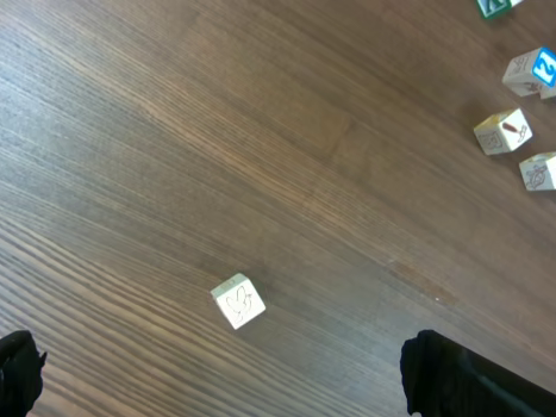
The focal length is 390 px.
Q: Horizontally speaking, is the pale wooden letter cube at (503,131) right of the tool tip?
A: yes
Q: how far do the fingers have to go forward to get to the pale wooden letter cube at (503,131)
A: around 28.4 cm
